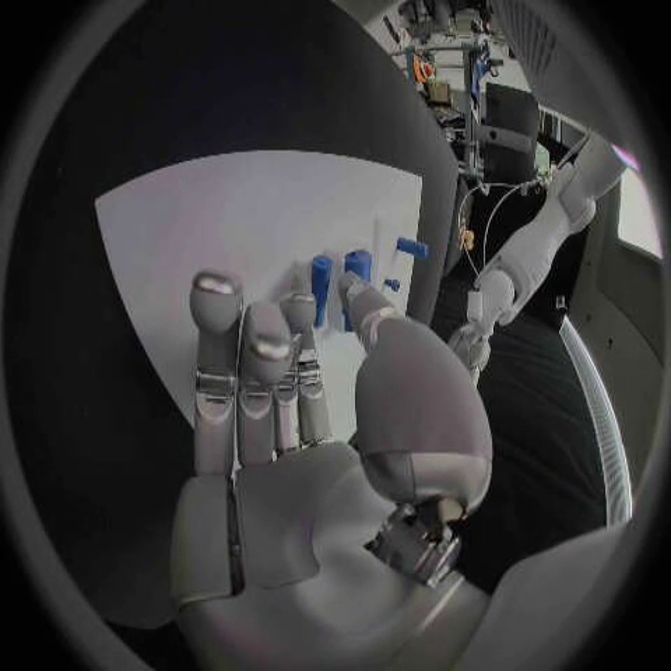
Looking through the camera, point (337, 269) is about 172 mm away.
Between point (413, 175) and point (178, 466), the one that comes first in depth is point (178, 466).
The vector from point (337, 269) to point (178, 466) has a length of 196 mm.
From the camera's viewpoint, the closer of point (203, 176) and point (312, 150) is point (203, 176).
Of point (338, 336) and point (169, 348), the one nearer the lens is point (169, 348).
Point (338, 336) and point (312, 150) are 152 mm apart.
